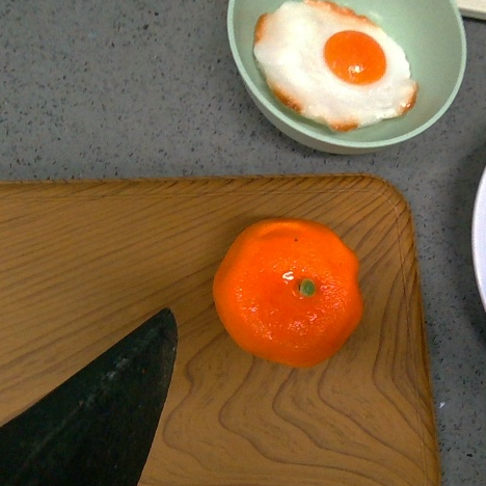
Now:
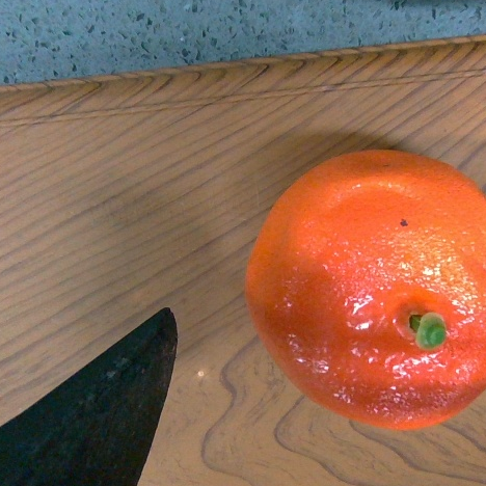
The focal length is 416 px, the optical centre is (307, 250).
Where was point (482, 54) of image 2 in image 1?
[348, 181]
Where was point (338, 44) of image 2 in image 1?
[272, 172]
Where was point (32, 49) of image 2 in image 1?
[93, 162]
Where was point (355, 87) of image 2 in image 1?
[280, 193]
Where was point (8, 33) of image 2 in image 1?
[81, 153]
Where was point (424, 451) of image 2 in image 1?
[324, 432]
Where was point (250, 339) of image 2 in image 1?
[208, 342]
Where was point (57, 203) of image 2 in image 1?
[94, 246]
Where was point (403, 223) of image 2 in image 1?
[295, 240]
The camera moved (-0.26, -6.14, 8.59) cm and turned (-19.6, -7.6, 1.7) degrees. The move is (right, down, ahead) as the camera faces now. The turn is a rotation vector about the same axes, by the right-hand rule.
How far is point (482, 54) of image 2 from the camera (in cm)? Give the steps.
Same point in image 1: (348, 181)
Lens distortion: small
Without the rotation = (348, 181) rotated by (19.6, 7.6, -1.7) degrees = (410, 13)
Shift in x = 410 - 482 = -72 px
Pixels from centre = 410 - 307 = 103 px
Depth = (focal length · move right - pixels from centre · move ahead) / shift = (416 · (-0.26) - 103 · 8.59) / (-72) = (-108.16 - 884.77) / (-72) = -992.93 / (-72) = 13.8 cm
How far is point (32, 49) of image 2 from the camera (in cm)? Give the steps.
Same point in image 1: (93, 162)
Lens distortion: small
Without the rotation = (93, 162) rotated by (19.6, 7.6, -1.7) degrees = (130, 13)
Shift in x = 130 - 32 = 98 px
Pixels from centre = 130 - 307 = -177 px
Depth = (focal length · move right - pixels from centre · move ahead) / shift = (416 · (-0.26) - (-177) · 8.59) / 98 = (-108.16 - (-1520.43)) / 98 = 1412.27 / 98 = 14.4 cm
